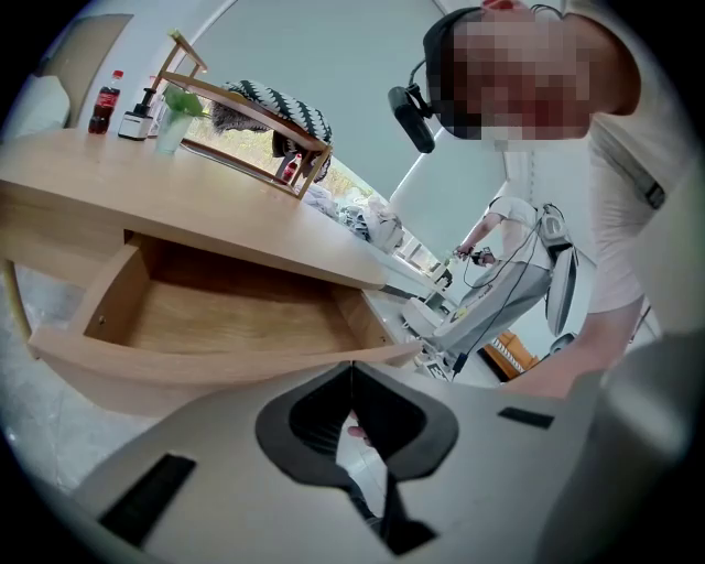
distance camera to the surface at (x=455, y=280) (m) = 2.44
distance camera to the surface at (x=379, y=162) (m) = 1.09
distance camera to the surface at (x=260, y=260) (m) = 0.17
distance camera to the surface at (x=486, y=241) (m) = 2.26
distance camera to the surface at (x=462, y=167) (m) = 1.40
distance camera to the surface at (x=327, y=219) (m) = 0.58
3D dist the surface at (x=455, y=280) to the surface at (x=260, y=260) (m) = 2.88
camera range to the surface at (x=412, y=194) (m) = 1.40
